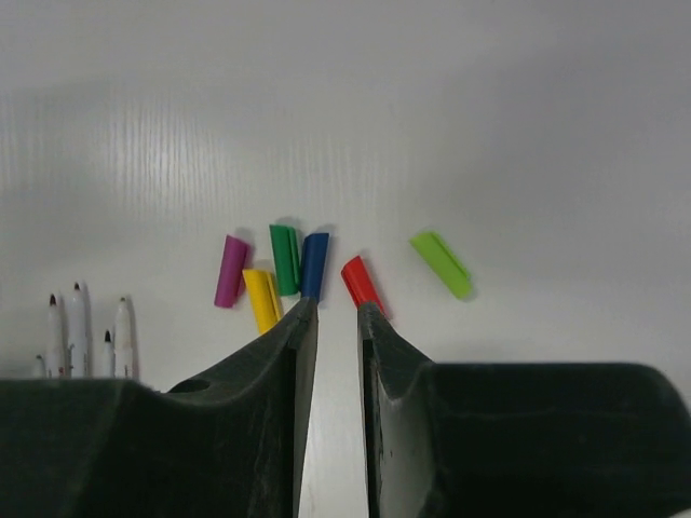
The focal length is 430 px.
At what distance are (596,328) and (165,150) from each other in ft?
0.879

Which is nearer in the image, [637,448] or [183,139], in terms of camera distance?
[637,448]

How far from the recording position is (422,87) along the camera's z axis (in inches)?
9.39

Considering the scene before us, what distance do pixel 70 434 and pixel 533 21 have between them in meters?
0.273

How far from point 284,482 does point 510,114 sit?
21.5 cm

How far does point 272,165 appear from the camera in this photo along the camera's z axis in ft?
0.816

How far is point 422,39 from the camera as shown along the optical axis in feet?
0.783

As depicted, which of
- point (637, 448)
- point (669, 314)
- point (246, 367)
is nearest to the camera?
point (637, 448)

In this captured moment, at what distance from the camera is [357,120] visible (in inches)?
9.56

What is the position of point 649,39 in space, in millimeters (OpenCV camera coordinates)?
(158, -116, 224)

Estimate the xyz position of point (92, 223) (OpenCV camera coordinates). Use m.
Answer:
(-0.163, -0.020, 0.262)

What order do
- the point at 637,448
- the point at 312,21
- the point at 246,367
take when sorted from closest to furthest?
the point at 637,448 → the point at 246,367 → the point at 312,21

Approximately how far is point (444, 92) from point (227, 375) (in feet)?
0.677

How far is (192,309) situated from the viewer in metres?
0.254

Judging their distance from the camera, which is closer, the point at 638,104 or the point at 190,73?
the point at 638,104

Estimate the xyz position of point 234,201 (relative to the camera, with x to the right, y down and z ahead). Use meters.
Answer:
(-0.070, -0.032, 0.251)

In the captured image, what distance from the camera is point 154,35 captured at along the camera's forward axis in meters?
0.258

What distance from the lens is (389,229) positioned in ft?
0.789

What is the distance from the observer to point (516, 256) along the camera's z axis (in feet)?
0.762

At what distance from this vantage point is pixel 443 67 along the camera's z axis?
23.7 cm

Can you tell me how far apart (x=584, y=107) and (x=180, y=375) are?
27.7cm

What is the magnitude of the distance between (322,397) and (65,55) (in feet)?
0.874
